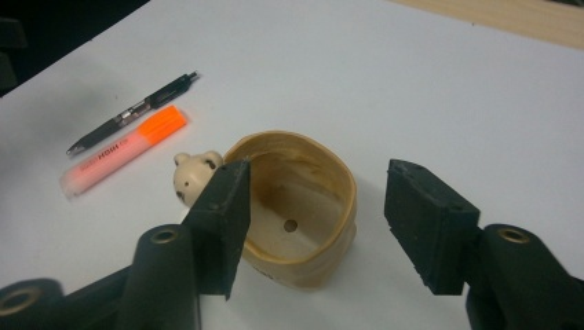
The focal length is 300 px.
**Question:** Compute the norm of the vector from the surface at x=357, y=263 to the cup seen at x=299, y=220. Roughly is fine. Say it as you would aloud.
**Answer:** five centimetres

**Question:** Depth ordering question: the surface at x=357, y=263 in front of the surface at x=508, y=94 relative to the camera?
**Answer:** yes

**Question:** Using depth, how far is the surface at x=573, y=197 from the surface at x=506, y=83? Roughly is fine. Say it as you would aloud.
**Answer:** eleven centimetres

